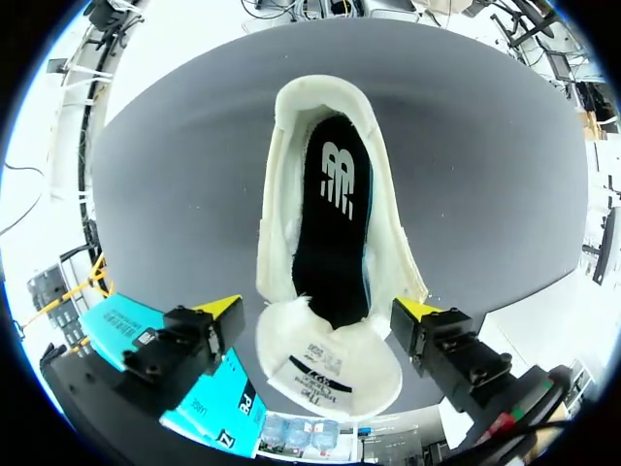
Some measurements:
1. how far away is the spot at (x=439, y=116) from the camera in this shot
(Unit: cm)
16.5 cm.
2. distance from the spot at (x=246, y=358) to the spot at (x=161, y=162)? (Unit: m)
0.330 m.
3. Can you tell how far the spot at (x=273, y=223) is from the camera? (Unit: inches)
4.9 in.
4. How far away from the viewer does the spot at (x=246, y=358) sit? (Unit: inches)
10.8 in.
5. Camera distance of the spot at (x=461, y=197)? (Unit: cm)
18.2 cm.
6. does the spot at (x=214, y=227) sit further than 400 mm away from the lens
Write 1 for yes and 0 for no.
0
